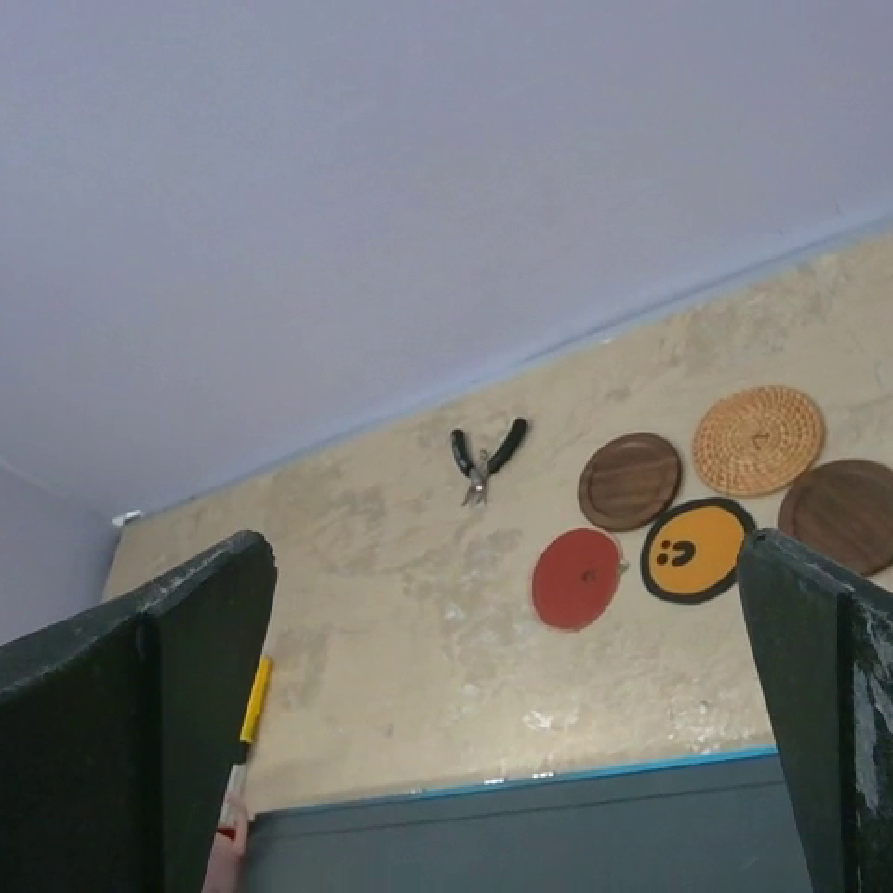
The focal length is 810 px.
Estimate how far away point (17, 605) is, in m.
0.952
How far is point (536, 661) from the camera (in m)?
0.622
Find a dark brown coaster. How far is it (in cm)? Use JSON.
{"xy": [851, 512], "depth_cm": 54.5}
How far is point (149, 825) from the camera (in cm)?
9.9
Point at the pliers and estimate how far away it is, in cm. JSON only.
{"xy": [479, 469], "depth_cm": 75.5}
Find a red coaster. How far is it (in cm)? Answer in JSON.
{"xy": [572, 577], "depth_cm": 64.4}
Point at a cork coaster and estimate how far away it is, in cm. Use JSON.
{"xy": [758, 432], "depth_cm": 61.6}
